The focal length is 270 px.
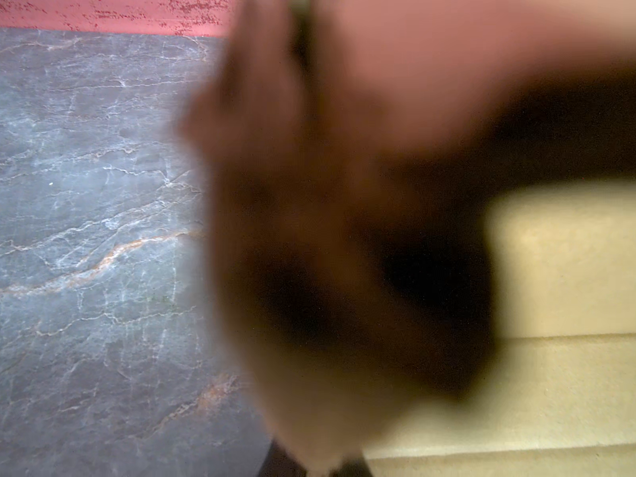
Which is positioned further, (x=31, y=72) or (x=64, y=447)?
(x=31, y=72)

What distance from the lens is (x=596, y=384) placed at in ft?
0.330

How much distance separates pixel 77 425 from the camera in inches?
5.46

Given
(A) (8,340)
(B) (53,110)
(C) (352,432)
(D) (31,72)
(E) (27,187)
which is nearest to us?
(C) (352,432)

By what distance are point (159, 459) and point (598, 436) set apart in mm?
186

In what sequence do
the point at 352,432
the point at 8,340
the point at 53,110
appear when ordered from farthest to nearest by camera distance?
1. the point at 53,110
2. the point at 8,340
3. the point at 352,432

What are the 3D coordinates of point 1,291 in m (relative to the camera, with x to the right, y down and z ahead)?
(-0.204, 0.032, 0.170)

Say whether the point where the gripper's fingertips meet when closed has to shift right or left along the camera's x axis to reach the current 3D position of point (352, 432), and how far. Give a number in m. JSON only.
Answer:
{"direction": "right", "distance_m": 0.018}

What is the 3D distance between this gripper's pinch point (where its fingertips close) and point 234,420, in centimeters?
7.5

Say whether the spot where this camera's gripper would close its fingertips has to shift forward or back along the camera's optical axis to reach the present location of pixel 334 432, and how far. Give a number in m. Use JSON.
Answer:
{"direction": "back", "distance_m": 0.026}

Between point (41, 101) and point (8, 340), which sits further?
point (41, 101)

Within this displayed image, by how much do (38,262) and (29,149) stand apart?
0.379ft

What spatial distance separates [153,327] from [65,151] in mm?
180

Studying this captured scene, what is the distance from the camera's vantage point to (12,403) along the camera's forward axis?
5.59 inches

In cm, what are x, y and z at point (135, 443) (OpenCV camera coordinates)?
(-9.3, 9.8, 13.6)

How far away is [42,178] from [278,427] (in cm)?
25.4

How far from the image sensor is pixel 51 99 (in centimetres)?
25.8

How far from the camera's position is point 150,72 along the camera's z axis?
0.926 ft

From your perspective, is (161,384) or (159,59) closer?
(161,384)

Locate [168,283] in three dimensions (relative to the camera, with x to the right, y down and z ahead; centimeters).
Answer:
(-9.9, 2.8, 17.6)

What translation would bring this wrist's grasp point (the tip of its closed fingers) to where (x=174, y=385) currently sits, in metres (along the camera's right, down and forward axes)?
(-0.078, 0.026, 0.054)

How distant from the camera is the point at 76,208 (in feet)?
0.657

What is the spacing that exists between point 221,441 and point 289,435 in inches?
3.79

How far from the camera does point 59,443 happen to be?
0.443 ft

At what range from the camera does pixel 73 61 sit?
28.8 cm

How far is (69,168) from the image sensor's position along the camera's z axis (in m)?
0.218

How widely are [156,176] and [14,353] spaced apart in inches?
5.28
